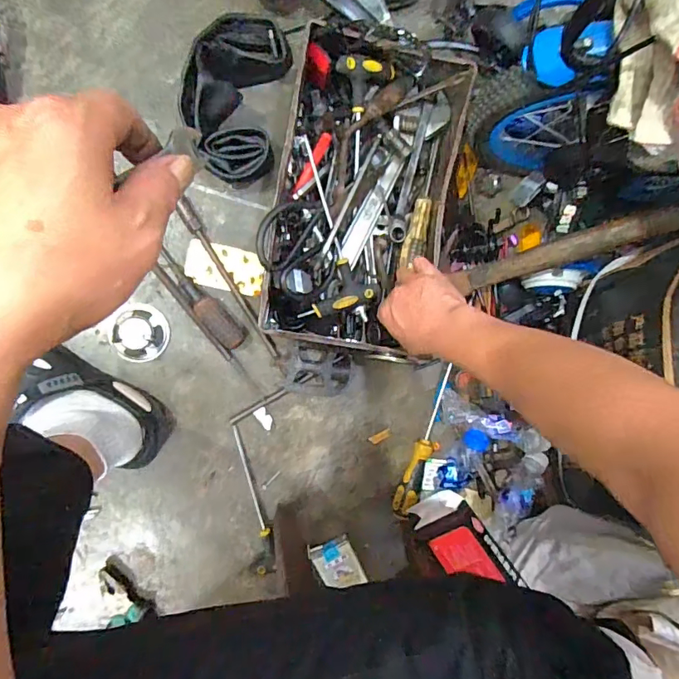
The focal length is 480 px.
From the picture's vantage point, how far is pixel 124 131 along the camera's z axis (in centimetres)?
20.4

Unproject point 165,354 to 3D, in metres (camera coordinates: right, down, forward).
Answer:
(-0.232, 0.020, 0.638)

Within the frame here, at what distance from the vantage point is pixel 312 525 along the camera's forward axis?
26.48 inches

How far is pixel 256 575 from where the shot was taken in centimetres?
66.2

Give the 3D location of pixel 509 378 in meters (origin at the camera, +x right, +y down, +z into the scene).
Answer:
(0.133, 0.030, 0.374)

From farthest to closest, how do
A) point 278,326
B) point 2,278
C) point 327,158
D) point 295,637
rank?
point 278,326 → point 327,158 → point 295,637 → point 2,278

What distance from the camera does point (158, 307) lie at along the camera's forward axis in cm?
63.4

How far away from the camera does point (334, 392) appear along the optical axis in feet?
2.17

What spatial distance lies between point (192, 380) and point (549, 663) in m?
0.51

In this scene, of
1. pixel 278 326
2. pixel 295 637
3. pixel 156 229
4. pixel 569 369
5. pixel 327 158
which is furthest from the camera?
pixel 278 326

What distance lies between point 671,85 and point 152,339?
0.58m

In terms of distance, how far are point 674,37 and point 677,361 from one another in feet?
0.81

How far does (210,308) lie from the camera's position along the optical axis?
62.2cm

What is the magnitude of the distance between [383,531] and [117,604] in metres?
0.36

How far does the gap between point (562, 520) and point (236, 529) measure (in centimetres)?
43.8

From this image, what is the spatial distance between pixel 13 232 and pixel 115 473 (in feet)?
1.84

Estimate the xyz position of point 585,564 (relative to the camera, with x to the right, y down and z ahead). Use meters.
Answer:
(0.311, 0.285, 0.605)

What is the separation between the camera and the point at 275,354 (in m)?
0.66

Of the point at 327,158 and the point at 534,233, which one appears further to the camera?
the point at 534,233

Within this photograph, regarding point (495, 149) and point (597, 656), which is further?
point (495, 149)

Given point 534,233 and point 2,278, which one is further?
point 534,233

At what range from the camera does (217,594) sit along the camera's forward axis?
2.190ft

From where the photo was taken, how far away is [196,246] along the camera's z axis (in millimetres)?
632
